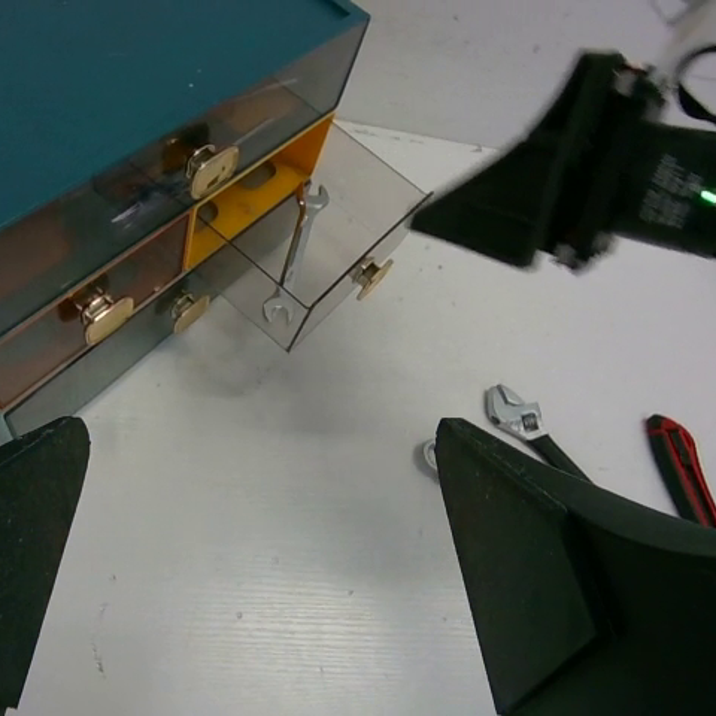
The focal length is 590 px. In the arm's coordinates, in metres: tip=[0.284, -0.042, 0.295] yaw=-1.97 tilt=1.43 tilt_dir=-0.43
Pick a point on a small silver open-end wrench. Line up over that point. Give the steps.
Small silver open-end wrench: pixel (311, 202)
Going straight down, the gripper lands at: (176, 609)
Gap right in the image ≈ 0.076 m
Gap up in the image ≈ 0.306 m
Image right, in the arm's axes = (cos(yaw), sin(yaw)) = (cos(-1.97), sin(-1.97)) = (-0.389, -0.921)
Image up, in the arm's axes = (-sin(yaw), cos(yaw)) = (0.921, -0.389)
Move = gap right × image right + gap up × image up = 0.076 × (-0.389, -0.921) + 0.306 × (0.921, -0.389) = (0.252, -0.189) m
Goal = tip + move = (0.284, -0.042) + (0.252, -0.189) = (0.536, -0.231) m
Distance to move = √(0.252² + (-0.189)²) = 0.315 m
Lined up before moving (within 0.02 m)? 0.315 ≥ 0.02, so no
